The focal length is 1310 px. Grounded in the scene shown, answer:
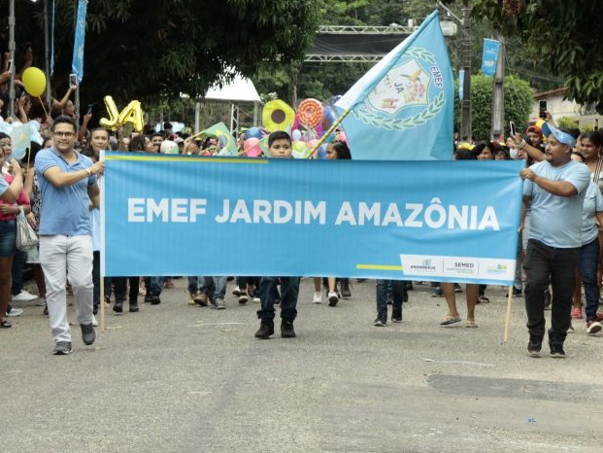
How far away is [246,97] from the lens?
127 feet

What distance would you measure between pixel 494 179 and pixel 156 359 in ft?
11.9

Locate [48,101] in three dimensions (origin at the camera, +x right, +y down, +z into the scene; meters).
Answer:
(-3.81, -1.88, 19.66)

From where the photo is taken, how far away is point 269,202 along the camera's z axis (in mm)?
12195

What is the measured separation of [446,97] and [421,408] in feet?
18.6

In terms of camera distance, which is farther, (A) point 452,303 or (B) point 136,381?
(A) point 452,303

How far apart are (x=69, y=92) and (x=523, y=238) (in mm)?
6858

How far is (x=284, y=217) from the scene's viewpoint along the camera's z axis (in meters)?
12.2

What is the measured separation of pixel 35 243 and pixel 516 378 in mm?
5783

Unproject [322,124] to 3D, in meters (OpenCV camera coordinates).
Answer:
(0.43, -2.04, 26.41)

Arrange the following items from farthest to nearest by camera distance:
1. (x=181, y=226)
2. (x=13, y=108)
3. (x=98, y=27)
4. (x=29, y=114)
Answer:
(x=98, y=27) > (x=29, y=114) > (x=13, y=108) > (x=181, y=226)

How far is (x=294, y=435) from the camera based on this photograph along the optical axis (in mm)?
7458

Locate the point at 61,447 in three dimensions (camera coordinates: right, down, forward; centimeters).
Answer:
(-130, 120, 711)

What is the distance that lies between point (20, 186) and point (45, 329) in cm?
326

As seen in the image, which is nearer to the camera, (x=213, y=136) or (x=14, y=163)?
(x=14, y=163)

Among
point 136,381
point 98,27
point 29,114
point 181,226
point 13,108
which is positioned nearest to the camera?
point 136,381

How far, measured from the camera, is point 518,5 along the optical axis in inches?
573

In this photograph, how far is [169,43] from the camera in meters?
25.7

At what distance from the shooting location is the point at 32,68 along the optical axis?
18604 mm

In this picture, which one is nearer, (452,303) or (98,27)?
(452,303)

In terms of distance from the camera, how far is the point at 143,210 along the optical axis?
474 inches

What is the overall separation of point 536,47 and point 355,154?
2.96 m

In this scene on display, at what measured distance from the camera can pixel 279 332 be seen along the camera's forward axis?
40.8ft
